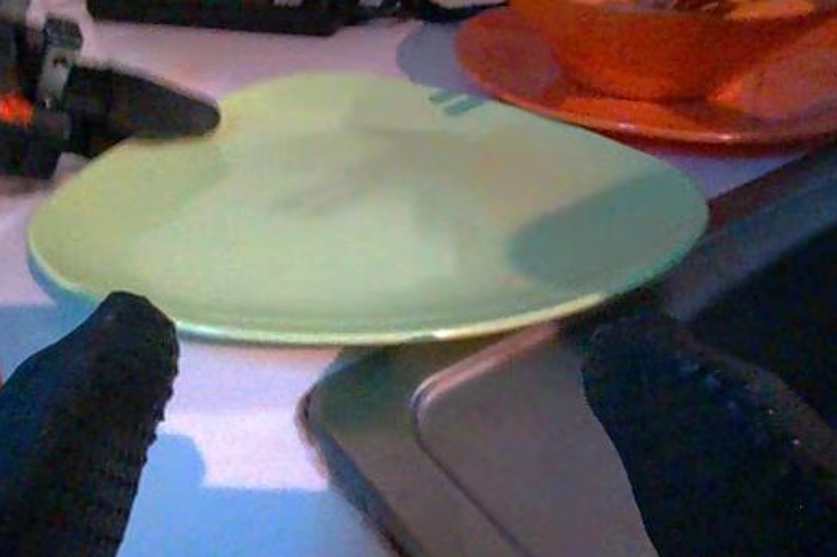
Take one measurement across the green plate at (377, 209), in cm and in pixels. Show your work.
Real size ≈ 24.2 cm
Edges: (39, 209), (705, 209)
Apparent size = 705 - 39 = 666 px
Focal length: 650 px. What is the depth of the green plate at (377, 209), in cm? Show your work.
Depth = focal length · real size / apparent size = 650 · 24.2 / 666 = 23.6 cm
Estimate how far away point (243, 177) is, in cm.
27.9
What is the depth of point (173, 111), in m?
0.294
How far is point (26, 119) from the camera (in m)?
0.261
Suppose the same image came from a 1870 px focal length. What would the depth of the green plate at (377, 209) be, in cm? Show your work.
Depth = focal length · real size / apparent size = 1870 · 24.2 / 666 = 67.9 cm
